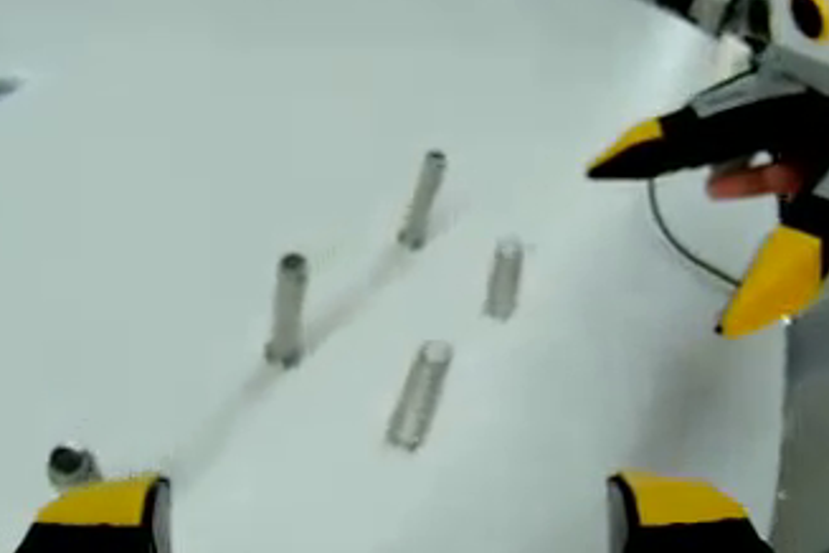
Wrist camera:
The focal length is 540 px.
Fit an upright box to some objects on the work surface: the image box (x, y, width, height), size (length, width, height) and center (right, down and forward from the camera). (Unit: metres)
metal cylinder: [264, 254, 45, 114], [0.013, 0.012, 0.058], [-0.052, 0.018, 0.213] m

